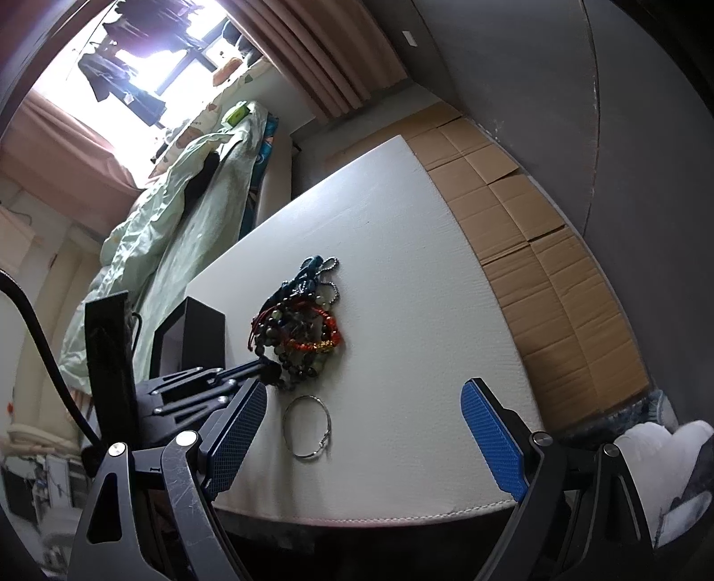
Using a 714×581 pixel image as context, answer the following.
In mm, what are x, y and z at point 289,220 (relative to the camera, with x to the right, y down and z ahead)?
(-88, -109, 323)

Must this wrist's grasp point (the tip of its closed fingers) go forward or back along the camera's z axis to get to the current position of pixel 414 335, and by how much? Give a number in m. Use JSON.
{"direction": "forward", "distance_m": 0.050}

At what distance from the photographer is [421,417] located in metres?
0.15

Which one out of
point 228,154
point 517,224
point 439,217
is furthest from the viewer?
point 228,154

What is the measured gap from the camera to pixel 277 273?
11.46 inches

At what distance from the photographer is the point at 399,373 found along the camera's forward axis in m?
0.17

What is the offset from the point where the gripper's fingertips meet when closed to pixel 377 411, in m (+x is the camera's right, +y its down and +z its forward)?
(0.010, 0.031, 0.042)

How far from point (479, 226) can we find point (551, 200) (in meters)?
0.23

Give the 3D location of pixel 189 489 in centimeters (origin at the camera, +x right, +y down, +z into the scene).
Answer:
(-4.3, 4.6, 4.8)

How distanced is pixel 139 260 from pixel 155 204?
0.56 meters

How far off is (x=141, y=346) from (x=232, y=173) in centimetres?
57.3

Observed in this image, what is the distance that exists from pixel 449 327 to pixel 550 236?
0.60 m

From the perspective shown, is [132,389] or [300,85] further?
[300,85]

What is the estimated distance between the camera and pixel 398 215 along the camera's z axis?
0.23 m

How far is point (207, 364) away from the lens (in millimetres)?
260

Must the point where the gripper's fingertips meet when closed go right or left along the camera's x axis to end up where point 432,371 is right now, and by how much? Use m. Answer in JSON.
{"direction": "right", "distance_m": 0.043}

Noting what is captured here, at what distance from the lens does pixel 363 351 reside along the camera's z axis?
7.72 inches

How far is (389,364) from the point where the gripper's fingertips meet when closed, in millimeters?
54

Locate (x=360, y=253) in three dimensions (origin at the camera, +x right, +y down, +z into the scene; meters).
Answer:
(0.000, -0.048, 0.236)

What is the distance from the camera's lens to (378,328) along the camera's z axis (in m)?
0.20

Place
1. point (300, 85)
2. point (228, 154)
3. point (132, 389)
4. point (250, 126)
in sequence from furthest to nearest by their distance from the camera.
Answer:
point (300, 85)
point (250, 126)
point (228, 154)
point (132, 389)

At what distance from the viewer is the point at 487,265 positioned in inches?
24.32

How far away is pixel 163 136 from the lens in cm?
146.1

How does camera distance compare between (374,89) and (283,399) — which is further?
(374,89)

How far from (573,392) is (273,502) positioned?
21.55 inches

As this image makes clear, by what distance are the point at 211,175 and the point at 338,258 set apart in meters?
0.76
